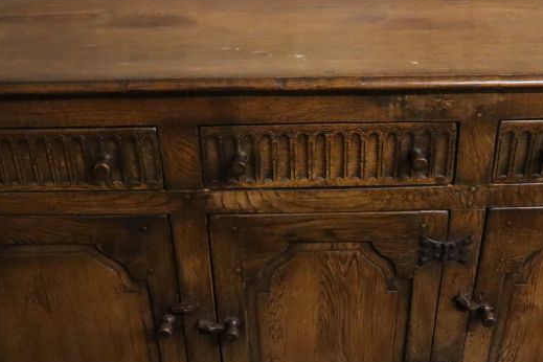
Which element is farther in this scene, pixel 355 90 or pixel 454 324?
pixel 454 324

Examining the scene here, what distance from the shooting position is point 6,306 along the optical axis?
4.39ft

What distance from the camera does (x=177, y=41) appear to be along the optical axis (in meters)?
1.22

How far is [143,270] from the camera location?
1.28 meters

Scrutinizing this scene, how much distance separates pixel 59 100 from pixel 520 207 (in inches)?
31.0

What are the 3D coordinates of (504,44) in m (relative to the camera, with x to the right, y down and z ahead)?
(0.40, -0.23, 1.17)

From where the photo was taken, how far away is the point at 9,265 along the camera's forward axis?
1.29m

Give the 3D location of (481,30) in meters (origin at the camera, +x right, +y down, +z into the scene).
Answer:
(0.38, -0.27, 1.23)

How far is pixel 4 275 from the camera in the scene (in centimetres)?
130

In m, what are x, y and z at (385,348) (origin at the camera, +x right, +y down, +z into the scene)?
(0.23, 0.34, 1.38)

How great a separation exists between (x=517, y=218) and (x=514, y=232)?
0.03 metres

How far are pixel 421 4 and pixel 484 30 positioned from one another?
17 cm

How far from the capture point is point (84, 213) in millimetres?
1216

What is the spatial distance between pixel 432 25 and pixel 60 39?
0.66 meters

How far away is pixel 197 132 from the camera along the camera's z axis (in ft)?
3.69

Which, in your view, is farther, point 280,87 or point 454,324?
point 454,324

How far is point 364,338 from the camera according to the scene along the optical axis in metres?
1.36

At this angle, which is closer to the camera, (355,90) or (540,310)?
(355,90)

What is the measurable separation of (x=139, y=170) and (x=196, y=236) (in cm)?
16

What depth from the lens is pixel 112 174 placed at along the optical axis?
3.83 feet

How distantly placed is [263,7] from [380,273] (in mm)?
559
